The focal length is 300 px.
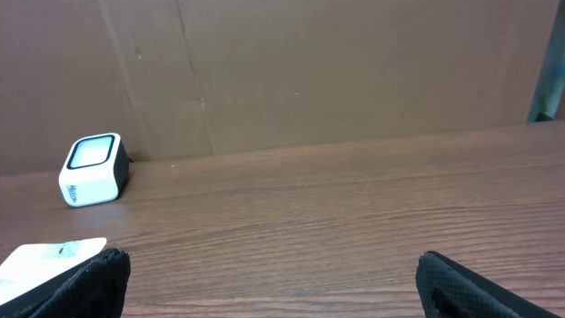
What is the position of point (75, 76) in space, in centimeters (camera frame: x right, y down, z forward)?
(-41.8, -16.6, 58.3)

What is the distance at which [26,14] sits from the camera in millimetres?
533

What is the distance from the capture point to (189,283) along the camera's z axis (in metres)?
0.327

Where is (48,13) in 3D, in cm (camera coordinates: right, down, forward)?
(-43.2, -27.0, 53.2)

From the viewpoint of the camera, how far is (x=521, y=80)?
0.590 m

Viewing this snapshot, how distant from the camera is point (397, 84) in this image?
0.590m

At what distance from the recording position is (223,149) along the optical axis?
65.0 centimetres

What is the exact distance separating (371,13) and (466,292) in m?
0.563

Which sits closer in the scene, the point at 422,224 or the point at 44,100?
the point at 422,224

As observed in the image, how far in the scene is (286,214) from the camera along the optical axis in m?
0.425

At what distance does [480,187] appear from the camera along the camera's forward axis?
0.431 m

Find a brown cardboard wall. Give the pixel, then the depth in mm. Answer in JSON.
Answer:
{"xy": [354, 69], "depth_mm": 578}

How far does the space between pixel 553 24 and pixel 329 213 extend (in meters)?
0.561

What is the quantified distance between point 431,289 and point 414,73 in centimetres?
57.9

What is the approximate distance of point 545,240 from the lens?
13.00 inches

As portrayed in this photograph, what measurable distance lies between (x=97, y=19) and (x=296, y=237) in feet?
1.750

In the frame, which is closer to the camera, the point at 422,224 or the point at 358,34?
the point at 422,224

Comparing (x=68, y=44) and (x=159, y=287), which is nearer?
(x=159, y=287)
